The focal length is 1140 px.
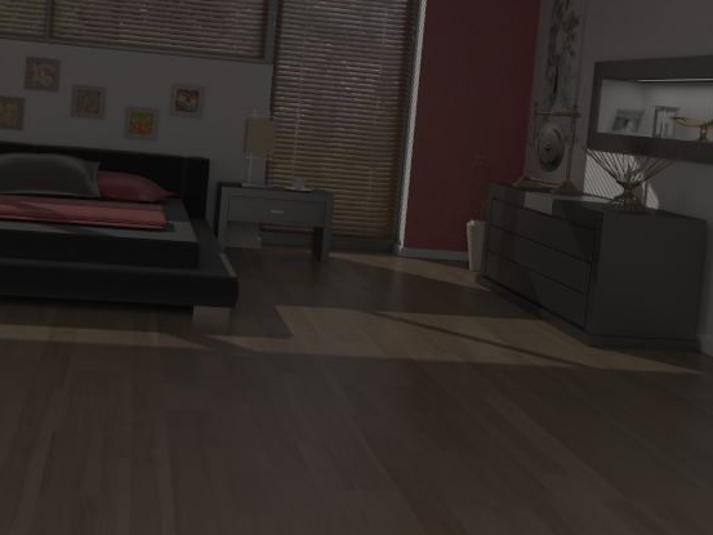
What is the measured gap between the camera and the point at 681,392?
14.6ft

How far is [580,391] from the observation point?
169 inches

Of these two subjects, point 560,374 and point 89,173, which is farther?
point 89,173

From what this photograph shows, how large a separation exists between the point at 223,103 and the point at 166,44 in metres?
0.62

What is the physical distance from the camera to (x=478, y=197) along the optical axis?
783cm

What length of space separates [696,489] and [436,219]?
4.66m

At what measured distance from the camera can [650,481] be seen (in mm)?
3275

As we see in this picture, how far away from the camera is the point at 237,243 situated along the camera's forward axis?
24.4ft

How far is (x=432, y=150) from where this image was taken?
771 cm

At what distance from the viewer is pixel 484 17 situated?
764cm

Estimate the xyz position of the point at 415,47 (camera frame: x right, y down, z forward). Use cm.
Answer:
(41, -151, 776)

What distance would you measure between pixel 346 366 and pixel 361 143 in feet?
12.0

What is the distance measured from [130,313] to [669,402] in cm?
225

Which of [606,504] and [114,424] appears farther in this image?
[114,424]

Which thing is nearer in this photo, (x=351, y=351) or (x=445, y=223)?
(x=351, y=351)

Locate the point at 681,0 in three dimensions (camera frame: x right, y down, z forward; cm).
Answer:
(164, -134, 569)

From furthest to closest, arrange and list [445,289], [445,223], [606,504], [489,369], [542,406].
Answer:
1. [445,223]
2. [445,289]
3. [489,369]
4. [542,406]
5. [606,504]

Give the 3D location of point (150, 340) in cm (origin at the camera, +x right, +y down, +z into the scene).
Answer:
(-80, 28, 446)

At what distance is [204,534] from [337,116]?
5402mm

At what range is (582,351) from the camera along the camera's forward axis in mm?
5064

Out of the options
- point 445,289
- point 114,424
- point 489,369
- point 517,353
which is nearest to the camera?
point 114,424

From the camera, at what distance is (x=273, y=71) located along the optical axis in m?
7.62

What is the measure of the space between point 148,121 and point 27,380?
12.3 ft
